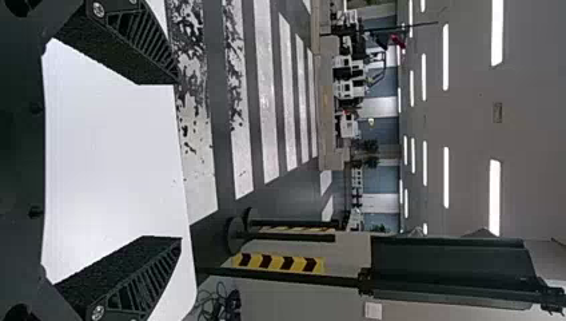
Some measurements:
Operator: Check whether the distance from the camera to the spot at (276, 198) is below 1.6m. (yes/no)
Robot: no
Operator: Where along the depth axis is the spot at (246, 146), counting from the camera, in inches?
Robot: 112.9in from the camera.
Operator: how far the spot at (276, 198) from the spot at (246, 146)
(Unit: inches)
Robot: Straight line: 42.9in.
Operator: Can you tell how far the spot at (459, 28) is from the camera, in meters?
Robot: 4.839m from the camera.
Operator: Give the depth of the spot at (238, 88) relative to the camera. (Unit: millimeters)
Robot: That's 2722mm.
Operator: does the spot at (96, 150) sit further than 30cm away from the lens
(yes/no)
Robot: yes
